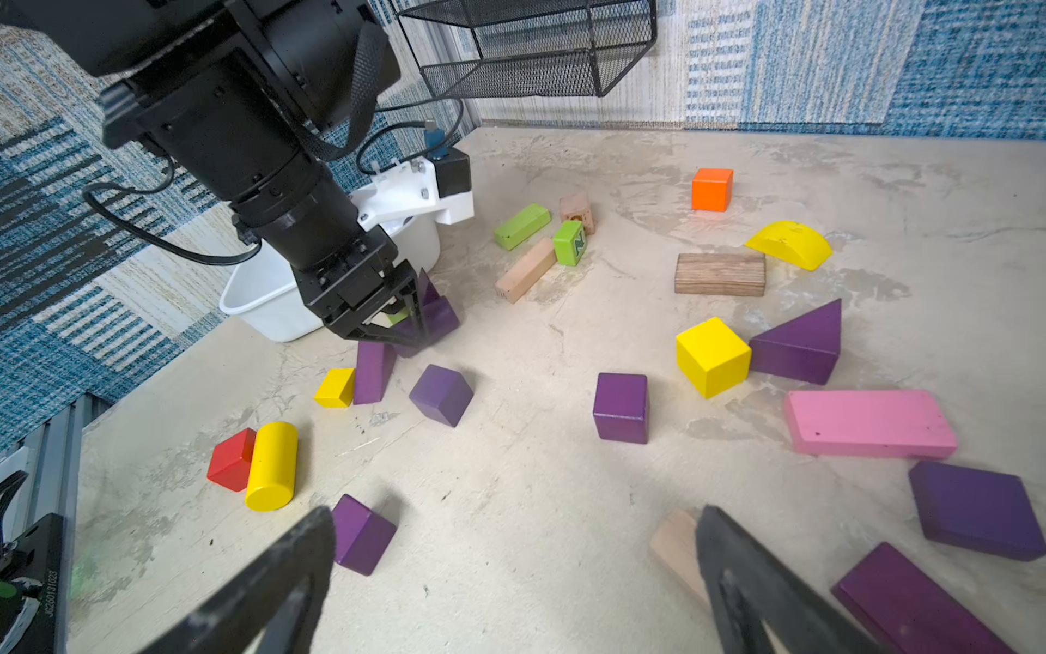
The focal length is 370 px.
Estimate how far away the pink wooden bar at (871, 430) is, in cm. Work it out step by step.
Physical span ≈ 3.2 cm
Endpoints: (871, 391), (871, 456)
Span in pixels = 456 - 391 = 65 px
Distance = focal length · physical span / span in pixels = 370 · 3.2 / 65 = 18.2 cm
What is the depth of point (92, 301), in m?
0.479
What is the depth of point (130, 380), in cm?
53.1
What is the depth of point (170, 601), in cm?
26.0
